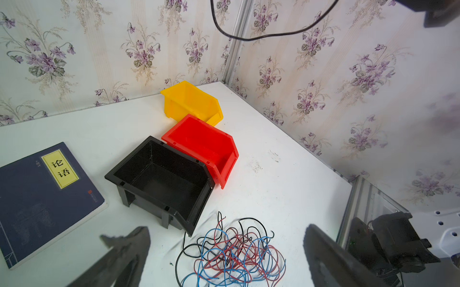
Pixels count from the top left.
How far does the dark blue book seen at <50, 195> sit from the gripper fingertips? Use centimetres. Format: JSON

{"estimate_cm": 38.2}

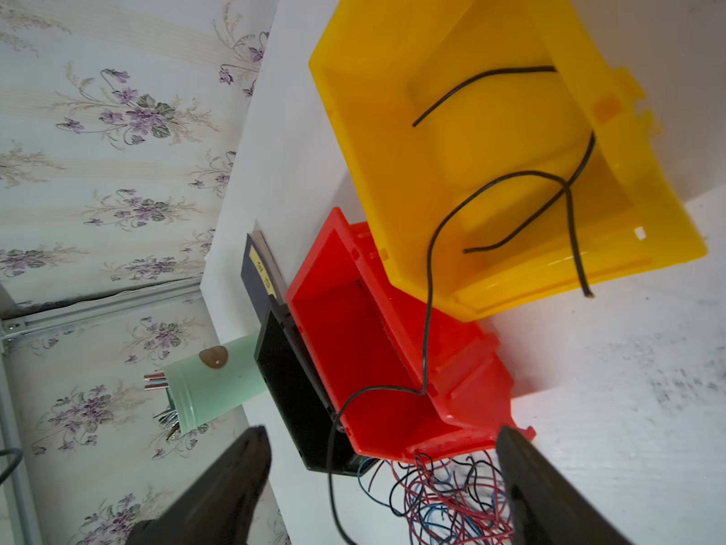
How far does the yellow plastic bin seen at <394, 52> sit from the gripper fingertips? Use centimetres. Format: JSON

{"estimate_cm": 21.0}

